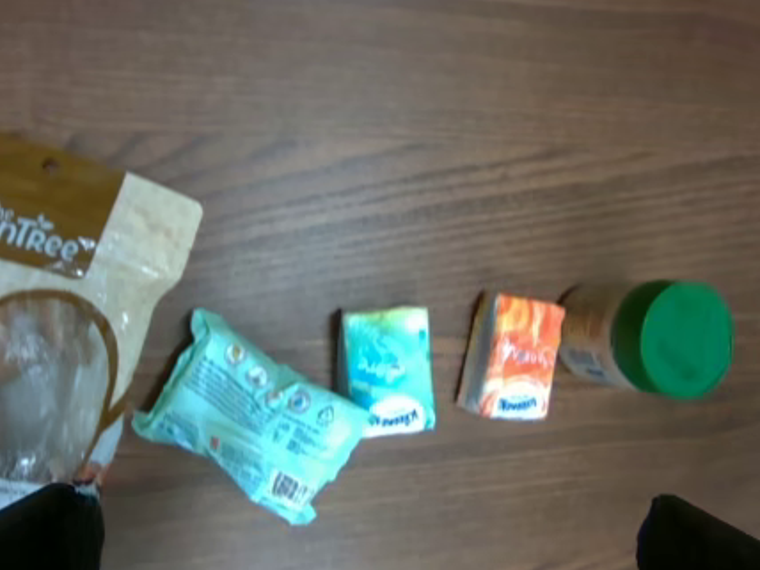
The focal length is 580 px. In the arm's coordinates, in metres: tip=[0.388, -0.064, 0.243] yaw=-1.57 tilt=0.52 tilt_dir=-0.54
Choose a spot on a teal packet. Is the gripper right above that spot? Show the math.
Teal packet: at (242, 411)
Spot straight below the gripper: (244, 373)
Error right in the picture: about 0.000 m
Error up in the picture: about -0.021 m
Picture right, in the arm's axes = (cos(yaw), sin(yaw)) = (cos(-1.57), sin(-1.57)) = (0.001, -1.000)
Picture up, in the arm's axes = (-sin(yaw), cos(yaw)) = (1.000, 0.001)
Move = error right * picture right + error up * picture up = 0.000 * (0.001, -1.000) + (-0.021) * (1.000, 0.001) = (-0.021, 0.000) m
Goal = tip + move = (0.388, -0.064) + (-0.021, 0.000) = (0.367, -0.064) m
Distance to move = sqrt((-0.021)^2 + 0.000^2) = 0.021 m
Lined up (within 0.02 m)? 0.021 >= 0.02, so no
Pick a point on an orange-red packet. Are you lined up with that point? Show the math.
Orange-red packet: at (514, 340)
Spot straight below the gripper: (244, 373)
Error right in the picture: about 0.160 m
Error up in the picture: about 0.017 m
Picture right, in the arm's axes = (cos(yaw), sin(yaw)) = (cos(-1.57), sin(-1.57)) = (0.001, -1.000)
Picture up, in the arm's axes = (-sin(yaw), cos(yaw)) = (1.000, 0.001)
Move = error right * picture right + error up * picture up = 0.160 * (0.001, -1.000) + 0.017 * (1.000, 0.001) = (0.017, -0.160) m
Goal = tip + move = (0.388, -0.064) + (0.017, -0.160) = (0.405, -0.224) m
Distance to move = sqrt(0.017^2 + (-0.160)^2) = 0.161 m
Lined up (within 0.02 m)? 0.161 >= 0.02, so no
